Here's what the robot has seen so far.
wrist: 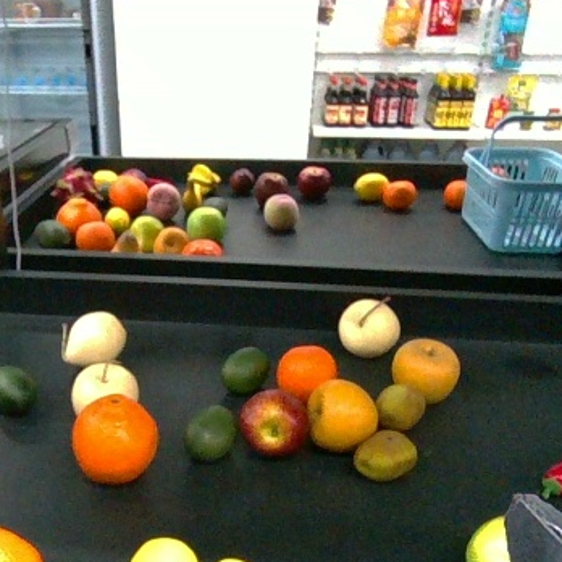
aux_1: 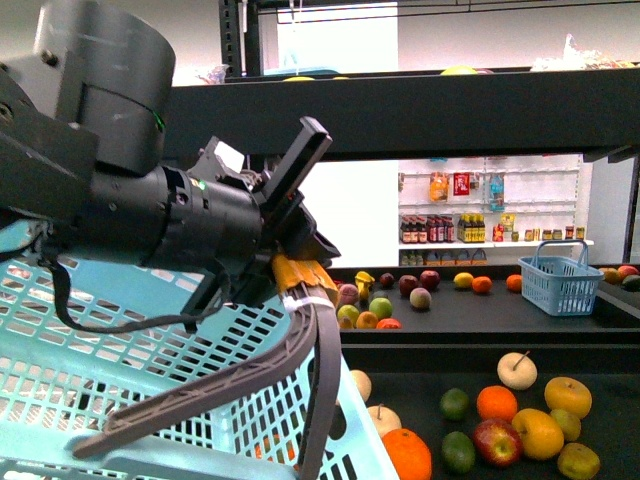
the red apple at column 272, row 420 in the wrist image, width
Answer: 78 mm.
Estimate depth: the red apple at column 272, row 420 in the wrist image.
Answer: 740 mm.
